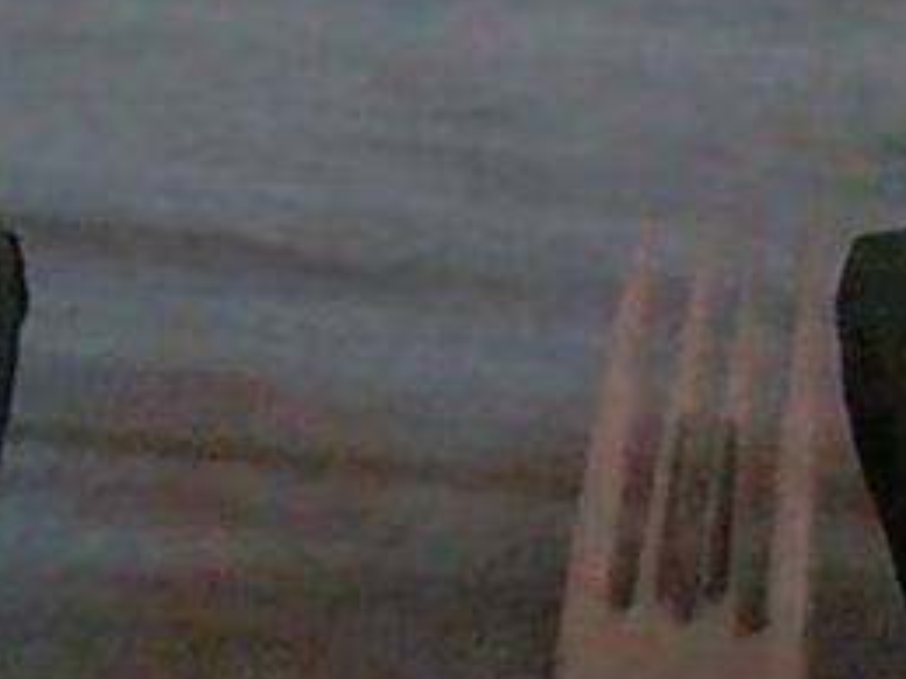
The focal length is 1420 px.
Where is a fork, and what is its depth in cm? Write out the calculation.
Position in the image: (683, 593)
Endpoints: (558, 653), (809, 666)
Size in the image = sqrt((809 - 558)**2 + (666 - 653)**2) = 251 px
Real size ~ 2.3 cm
Depth = focal length * real size / size in the image = 1420 * 2.3 / 251 = 13.0 cm
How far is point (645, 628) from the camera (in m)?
0.133
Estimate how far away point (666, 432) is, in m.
0.156
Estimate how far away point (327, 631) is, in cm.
13.3
